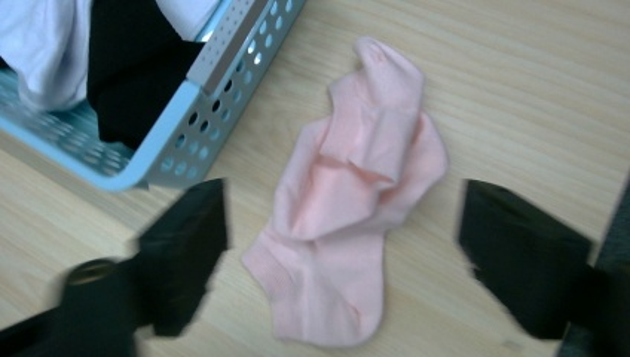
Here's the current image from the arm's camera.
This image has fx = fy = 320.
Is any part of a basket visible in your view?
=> Yes, part of a basket is visible.
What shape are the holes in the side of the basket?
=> Round or oval
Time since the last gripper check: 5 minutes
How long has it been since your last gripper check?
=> 5 minutes
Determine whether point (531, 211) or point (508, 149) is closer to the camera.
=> point (531, 211)
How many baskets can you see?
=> One
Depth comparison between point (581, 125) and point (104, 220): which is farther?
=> point (104, 220)
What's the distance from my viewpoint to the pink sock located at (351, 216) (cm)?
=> 21.7 cm
